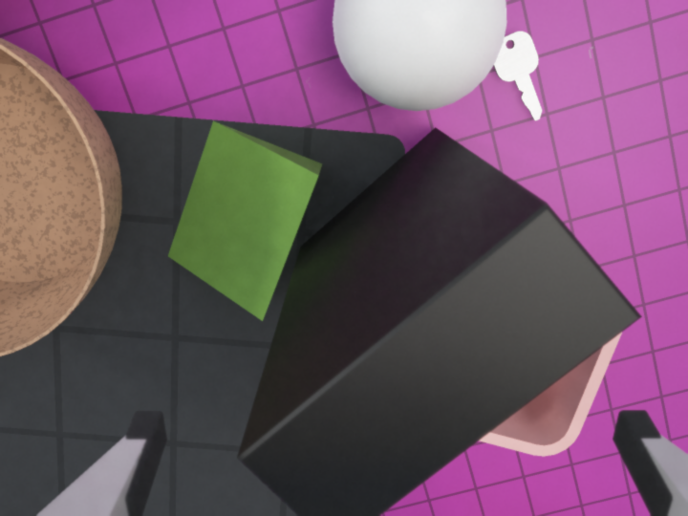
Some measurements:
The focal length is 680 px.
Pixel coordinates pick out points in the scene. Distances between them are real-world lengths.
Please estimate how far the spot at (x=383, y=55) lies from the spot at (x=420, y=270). About 4.5 inches.
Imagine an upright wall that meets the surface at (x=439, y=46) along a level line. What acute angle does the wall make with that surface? About 68°.
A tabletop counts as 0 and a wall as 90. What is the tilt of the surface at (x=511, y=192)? About 90°.
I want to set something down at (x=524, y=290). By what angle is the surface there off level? About 0°.
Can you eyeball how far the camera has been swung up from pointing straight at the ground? About 15°.
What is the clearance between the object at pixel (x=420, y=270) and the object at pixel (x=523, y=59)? About 1.4 inches.
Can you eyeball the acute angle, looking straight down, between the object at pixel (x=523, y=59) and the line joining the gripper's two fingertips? About 66°.
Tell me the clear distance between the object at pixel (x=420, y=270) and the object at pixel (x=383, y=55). About 0.4 inches.
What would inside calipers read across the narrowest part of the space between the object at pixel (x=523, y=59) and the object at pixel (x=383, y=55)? About 0.5 inches.
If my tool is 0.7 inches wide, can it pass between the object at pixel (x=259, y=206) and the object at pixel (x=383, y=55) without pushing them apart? Yes.
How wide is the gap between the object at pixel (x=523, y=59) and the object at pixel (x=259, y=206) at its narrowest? About 3.4 inches.
